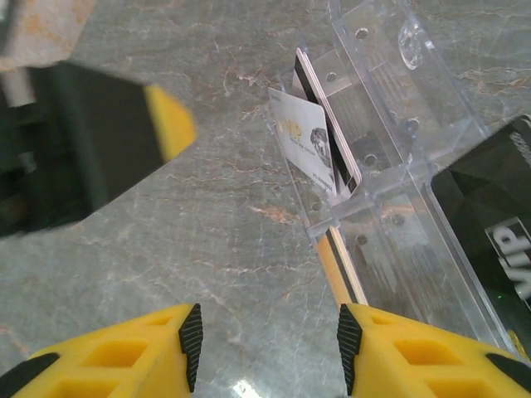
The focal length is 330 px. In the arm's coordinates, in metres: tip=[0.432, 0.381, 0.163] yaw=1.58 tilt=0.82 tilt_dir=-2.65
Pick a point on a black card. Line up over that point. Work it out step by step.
Black card: at (498, 224)
Spot straight below the gripper: (350, 298)
Offset right in the picture ≈ 0.067 m
Offset up in the picture ≈ 0.029 m
Picture right, in the arm's axes = (cos(yaw), sin(yaw)) = (cos(1.58), sin(1.58)) = (-0.009, 1.000)
Picture up, in the arm's axes = (-sin(yaw), cos(yaw)) = (-1.000, -0.009)
Move = offset right × picture right + offset up × picture up = 0.067 × (-0.009, 1.000) + 0.029 × (-1.000, -0.009) = (-0.030, 0.067) m
New position = tip + move = (0.432, 0.381) + (-0.030, 0.067) = (0.402, 0.448) m
Length of the move = √((-0.030)² + 0.067²) = 0.073 m
Lined up before the move (within 0.02 m)? 0.073 ≥ 0.02, so no
